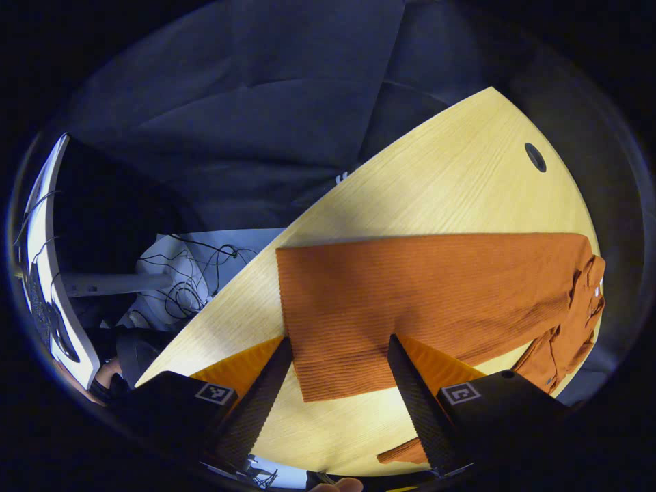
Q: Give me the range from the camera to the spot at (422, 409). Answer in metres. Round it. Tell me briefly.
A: Depth: 0.06 meters.
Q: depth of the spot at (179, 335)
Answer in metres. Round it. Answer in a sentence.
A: It's 0.12 meters away.
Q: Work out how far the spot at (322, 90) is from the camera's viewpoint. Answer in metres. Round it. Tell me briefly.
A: About 0.34 meters.
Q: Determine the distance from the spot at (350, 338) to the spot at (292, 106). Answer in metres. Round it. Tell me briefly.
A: Roughly 0.49 meters.
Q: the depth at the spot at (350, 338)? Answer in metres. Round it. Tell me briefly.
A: Roughly 0.13 meters.
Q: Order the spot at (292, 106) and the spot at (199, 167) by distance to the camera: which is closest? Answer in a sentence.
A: The spot at (292, 106) sits closer.
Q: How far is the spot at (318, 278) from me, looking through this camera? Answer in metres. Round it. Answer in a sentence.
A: The depth is 0.13 meters.
